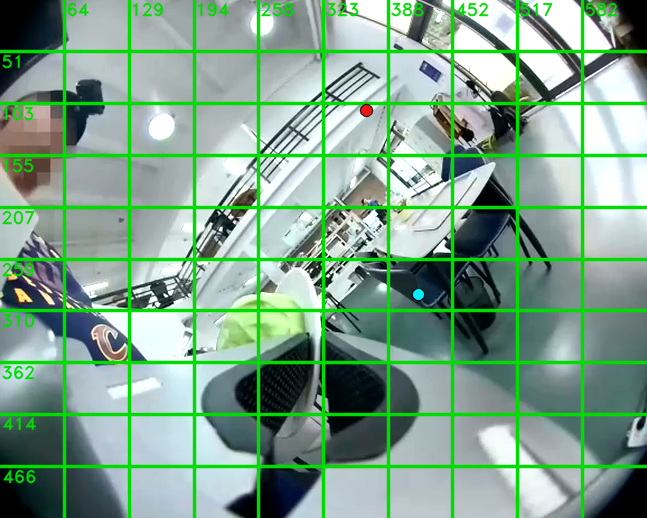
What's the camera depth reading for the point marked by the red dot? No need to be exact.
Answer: 302 cm.
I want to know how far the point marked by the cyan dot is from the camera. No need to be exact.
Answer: 79 cm.
